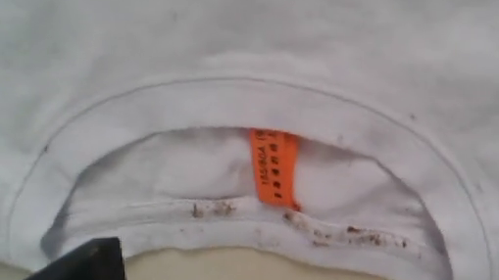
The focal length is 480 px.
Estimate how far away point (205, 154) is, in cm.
20.1
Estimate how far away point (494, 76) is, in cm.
17.1
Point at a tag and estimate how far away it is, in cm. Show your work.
Location: (275, 168)
Edges: (274, 131), (275, 205)
Apparent size = sqrt((275 - 274)^2 + (205 - 131)^2) = 74 px
Physical size ≈ 3.0 cm
Depth = focal length * physical size / apparent size = 480 * 3.0 / 74 = 19.5 cm
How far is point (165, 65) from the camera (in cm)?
18.5
